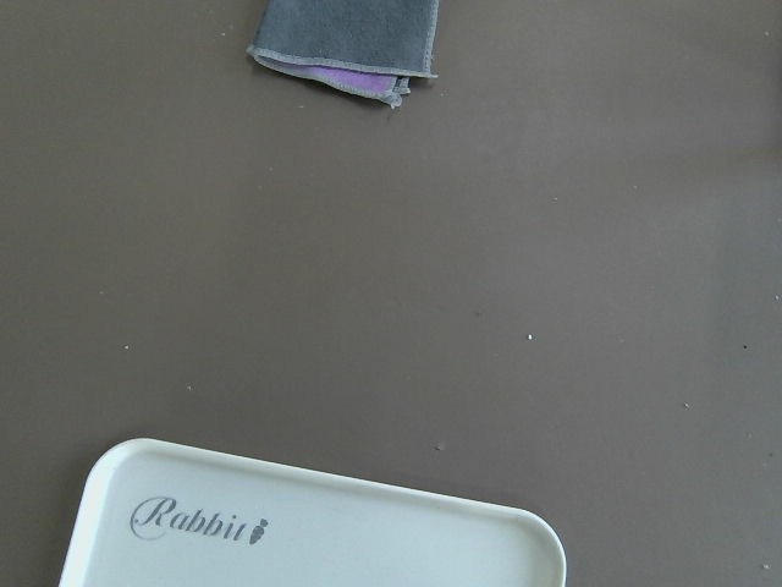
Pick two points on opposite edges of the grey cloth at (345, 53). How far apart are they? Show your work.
Actual span ≈ 13.3 cm
Opposite edges: (249, 53), (430, 53)
Span in pixels = 430 - 249 = 181 px
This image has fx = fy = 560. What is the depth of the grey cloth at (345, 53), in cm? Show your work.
Distance from the camera = focal length * actual span / span in pixels = 560 * 13.3 / 181 = 41.1 cm
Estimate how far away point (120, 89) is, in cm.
41.9
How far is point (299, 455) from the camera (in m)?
0.37
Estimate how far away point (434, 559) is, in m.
0.36
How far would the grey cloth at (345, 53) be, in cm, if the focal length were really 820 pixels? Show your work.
Distance from the camera = focal length * actual span / span in pixels = 820 * 13.3 / 181 = 60.3 cm
